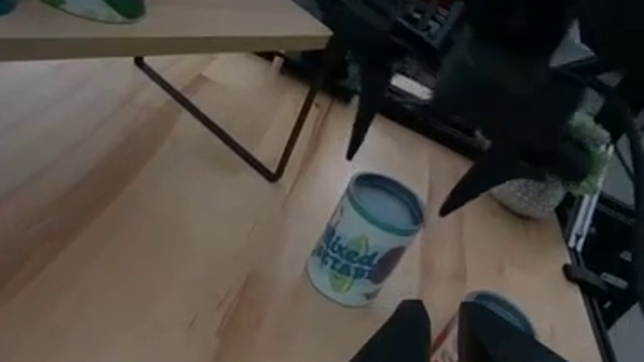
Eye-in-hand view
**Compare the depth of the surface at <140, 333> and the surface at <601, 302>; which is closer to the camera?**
The surface at <140, 333>

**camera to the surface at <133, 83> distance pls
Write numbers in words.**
Five hundred sixty-one millimetres

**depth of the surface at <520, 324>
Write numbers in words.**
Three hundred ninety-six millimetres

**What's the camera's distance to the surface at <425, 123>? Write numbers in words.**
Seven hundred twenty-four millimetres

